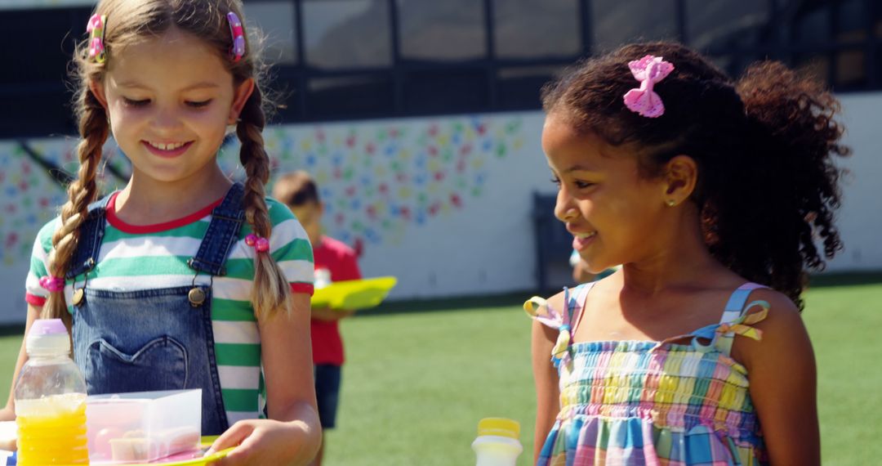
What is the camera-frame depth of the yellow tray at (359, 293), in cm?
500.0
